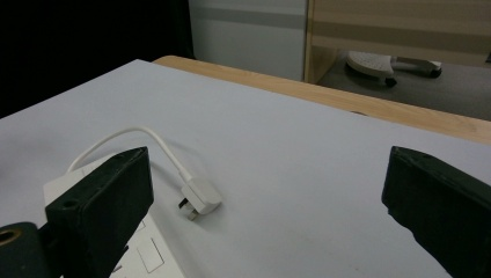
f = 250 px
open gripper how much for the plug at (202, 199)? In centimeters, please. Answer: 3.6 centimeters
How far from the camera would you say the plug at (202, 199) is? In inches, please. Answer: 9.6 inches
